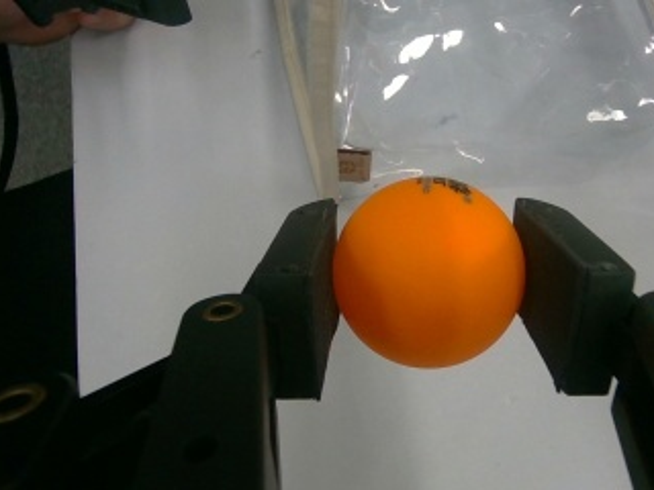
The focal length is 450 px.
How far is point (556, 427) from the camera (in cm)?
24.1
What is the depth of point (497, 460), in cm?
23.9
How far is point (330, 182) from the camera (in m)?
0.249
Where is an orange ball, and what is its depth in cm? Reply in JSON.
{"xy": [428, 254], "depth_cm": 9.0}
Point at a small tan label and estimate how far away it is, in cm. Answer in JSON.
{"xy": [354, 158], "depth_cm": 22.6}
